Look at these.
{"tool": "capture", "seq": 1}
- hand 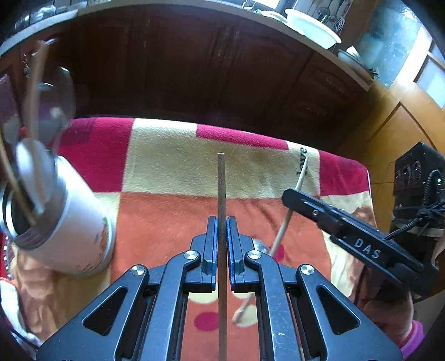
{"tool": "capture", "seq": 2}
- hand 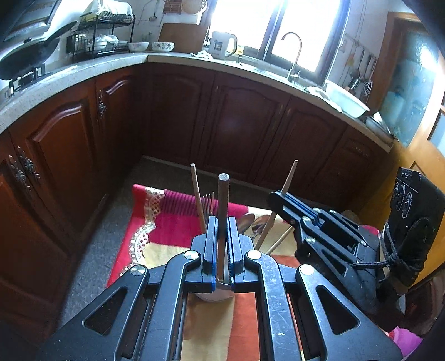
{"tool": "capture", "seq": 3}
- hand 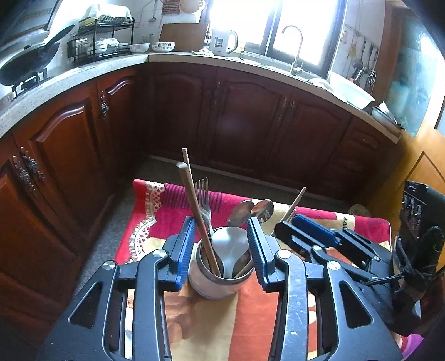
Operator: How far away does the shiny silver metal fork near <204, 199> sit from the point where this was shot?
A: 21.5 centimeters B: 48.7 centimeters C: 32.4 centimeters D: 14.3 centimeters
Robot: A
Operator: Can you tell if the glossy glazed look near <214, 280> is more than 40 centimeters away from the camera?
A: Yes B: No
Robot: B
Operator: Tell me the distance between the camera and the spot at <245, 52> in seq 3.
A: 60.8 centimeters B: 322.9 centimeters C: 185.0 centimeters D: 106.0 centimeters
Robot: D
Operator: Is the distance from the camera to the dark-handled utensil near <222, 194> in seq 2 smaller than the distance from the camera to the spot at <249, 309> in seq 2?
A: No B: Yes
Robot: B
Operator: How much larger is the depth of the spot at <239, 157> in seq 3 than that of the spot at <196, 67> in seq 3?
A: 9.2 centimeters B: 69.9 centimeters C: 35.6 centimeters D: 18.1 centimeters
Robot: C
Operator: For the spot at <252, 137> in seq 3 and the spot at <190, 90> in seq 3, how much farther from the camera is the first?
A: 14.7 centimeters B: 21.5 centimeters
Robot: A
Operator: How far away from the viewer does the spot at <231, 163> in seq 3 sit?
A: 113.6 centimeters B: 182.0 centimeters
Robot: A
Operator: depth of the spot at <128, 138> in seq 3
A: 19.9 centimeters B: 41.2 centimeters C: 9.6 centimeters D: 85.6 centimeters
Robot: D
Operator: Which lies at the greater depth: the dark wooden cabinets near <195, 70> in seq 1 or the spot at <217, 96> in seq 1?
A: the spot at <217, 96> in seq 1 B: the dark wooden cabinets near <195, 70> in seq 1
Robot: A
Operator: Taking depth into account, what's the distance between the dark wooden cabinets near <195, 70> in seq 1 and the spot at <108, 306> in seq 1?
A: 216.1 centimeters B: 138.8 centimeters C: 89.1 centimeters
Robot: C
